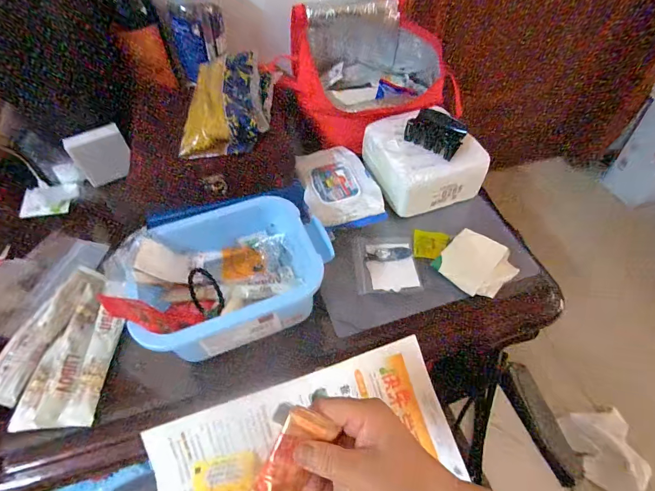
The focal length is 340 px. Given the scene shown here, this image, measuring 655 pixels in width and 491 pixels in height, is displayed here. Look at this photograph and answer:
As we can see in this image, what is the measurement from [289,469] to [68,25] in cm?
64.8

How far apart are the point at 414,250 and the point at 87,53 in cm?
57.4

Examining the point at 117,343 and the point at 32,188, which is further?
the point at 32,188

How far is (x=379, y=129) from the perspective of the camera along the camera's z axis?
0.54 metres

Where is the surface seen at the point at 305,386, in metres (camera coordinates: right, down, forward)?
(-0.025, 0.165, 0.403)

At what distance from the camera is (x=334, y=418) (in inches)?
10.78

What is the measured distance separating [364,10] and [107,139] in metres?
0.49

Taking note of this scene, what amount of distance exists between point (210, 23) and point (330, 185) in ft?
1.06

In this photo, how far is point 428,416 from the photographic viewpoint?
0.41m

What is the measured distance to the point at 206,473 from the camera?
1.246 feet

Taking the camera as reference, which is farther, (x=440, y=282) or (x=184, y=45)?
(x=184, y=45)

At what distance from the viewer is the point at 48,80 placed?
1.699 feet

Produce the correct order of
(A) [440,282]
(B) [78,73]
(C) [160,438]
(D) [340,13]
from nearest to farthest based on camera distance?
(C) [160,438] < (A) [440,282] < (B) [78,73] < (D) [340,13]

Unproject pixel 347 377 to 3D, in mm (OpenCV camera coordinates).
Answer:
(24, 157, 410)

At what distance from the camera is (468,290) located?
1.433 feet

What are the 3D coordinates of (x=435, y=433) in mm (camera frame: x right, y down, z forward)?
(127, 219, 402)

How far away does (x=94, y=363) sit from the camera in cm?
39.1

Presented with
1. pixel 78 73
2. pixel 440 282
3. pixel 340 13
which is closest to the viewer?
pixel 440 282

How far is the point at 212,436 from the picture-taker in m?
0.39

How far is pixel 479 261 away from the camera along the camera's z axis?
0.44m

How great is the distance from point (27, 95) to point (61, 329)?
14.71 inches

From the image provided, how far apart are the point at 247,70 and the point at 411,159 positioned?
0.27 metres
